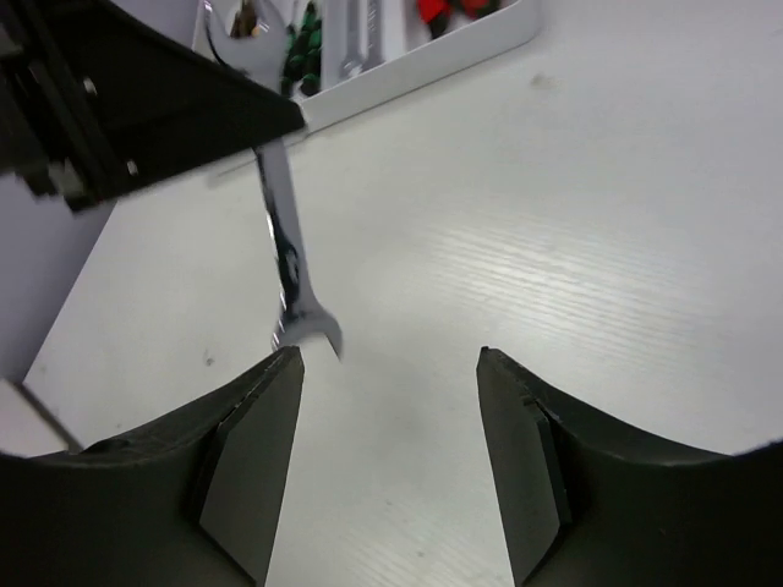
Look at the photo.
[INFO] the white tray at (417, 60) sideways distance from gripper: Right 2.2cm
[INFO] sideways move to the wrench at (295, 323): Left 5.1cm
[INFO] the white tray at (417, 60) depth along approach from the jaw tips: 30.9cm
